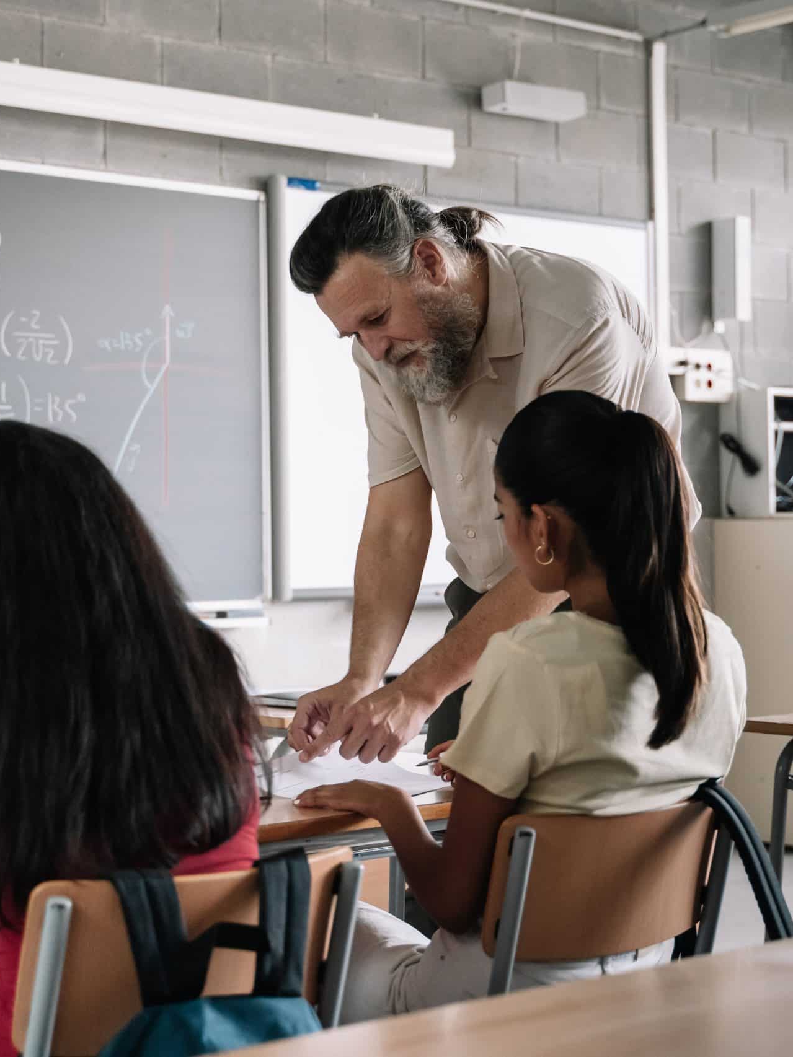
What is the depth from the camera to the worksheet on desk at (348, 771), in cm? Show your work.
Edge pixels: (272, 784), (448, 785)
True size across the view ≈ 24.1 cm
Apparent size = √((448 − 272)² + (785 − 784)²) = 176 px
Focal length ≈ 1540 px
Distance = focal length × true size ÷ apparent size = 1540 × 24.1 ÷ 176 = 210.9 cm
